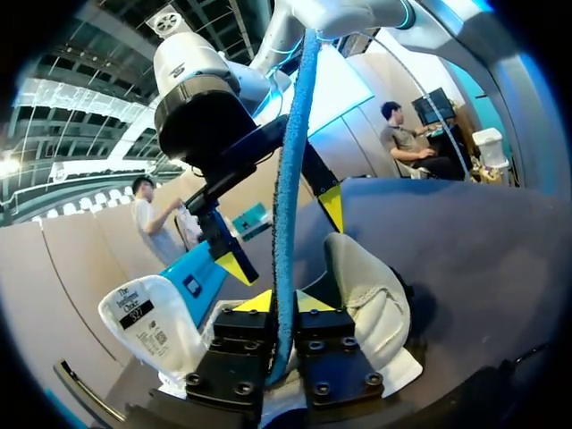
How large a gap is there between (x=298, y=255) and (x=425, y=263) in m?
0.302

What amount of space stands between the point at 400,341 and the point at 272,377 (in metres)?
0.080

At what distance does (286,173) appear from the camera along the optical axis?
65mm

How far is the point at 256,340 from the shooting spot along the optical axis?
6.9cm

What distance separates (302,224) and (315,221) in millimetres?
63

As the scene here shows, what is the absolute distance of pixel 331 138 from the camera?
6.313 feet

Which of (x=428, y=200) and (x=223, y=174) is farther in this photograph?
(x=428, y=200)

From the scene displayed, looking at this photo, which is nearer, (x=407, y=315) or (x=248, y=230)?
(x=407, y=315)

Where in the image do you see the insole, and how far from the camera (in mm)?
(288, 179), 65 mm

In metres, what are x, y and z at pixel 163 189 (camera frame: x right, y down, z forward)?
(-1.745, -0.411, 2.291)

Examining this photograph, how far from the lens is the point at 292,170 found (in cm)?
6.5

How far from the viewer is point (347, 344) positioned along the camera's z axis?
6.0 centimetres

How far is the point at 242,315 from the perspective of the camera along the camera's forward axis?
0.079 metres

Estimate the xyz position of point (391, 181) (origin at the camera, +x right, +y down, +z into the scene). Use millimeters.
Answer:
(323, -112, 503)

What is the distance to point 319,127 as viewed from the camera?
1700 mm

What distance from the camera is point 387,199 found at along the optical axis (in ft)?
1.355

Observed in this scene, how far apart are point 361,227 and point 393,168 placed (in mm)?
1792

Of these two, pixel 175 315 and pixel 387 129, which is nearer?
pixel 175 315
